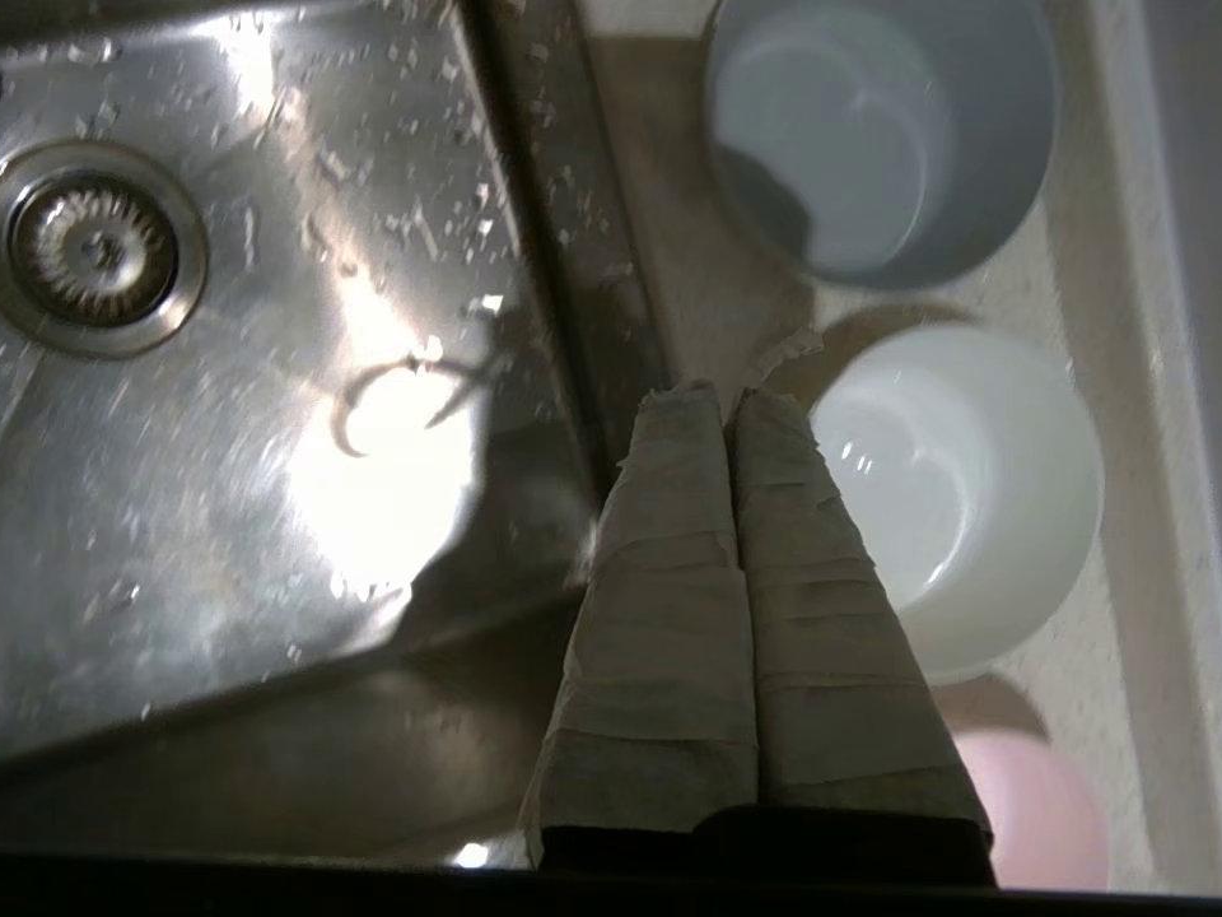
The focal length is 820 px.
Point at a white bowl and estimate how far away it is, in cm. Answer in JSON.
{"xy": [961, 490], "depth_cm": 32.7}
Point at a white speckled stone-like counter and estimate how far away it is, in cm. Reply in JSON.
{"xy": [703, 273], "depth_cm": 30.1}
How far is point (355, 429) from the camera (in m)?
0.486
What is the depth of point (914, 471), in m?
0.322
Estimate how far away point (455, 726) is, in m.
0.480
